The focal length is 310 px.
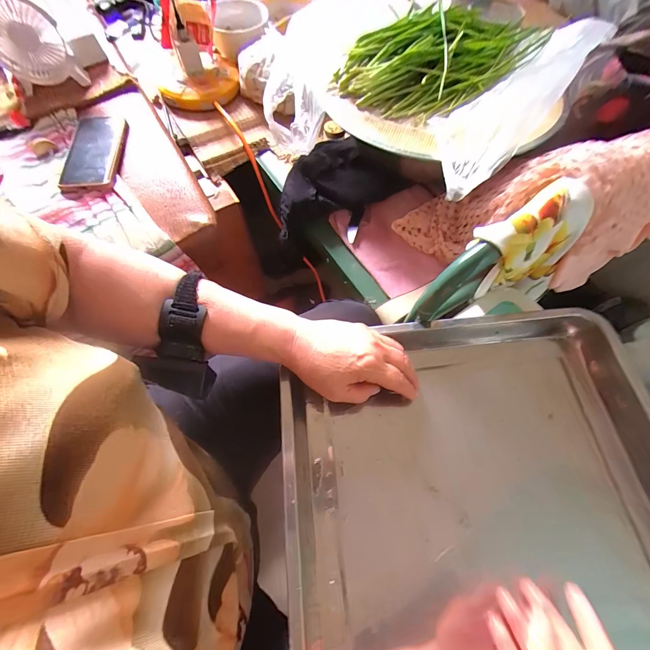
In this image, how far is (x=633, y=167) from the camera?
0.318 m

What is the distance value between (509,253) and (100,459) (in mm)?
375

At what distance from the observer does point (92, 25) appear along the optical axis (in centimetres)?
70.1

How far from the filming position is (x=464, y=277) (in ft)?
1.061

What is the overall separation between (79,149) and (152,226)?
19.3 cm

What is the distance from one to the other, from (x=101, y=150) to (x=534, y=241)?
25.92 inches

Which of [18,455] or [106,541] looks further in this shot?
[106,541]

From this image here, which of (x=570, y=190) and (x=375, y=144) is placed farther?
(x=375, y=144)

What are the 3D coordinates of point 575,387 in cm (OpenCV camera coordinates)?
(30.4, 7.6, 36.7)

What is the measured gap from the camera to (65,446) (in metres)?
0.178

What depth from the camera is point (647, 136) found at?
1.106 feet

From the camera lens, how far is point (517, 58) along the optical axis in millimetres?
452

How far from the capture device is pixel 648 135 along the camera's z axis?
1.105ft

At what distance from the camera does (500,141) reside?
0.356 m

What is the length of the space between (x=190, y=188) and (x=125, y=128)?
182 millimetres

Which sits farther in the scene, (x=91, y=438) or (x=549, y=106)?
(x=549, y=106)

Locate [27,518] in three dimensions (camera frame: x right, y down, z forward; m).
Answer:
(-0.142, 0.092, 0.156)

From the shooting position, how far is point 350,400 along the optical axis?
12.91 inches

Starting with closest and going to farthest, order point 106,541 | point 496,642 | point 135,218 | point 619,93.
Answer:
point 106,541
point 496,642
point 619,93
point 135,218

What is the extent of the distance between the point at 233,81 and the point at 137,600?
2.632ft

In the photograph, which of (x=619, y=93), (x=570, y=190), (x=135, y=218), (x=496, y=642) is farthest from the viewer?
(x=135, y=218)

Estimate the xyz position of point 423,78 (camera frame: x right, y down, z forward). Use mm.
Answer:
(134, -334, 421)

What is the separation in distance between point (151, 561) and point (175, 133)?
686 millimetres
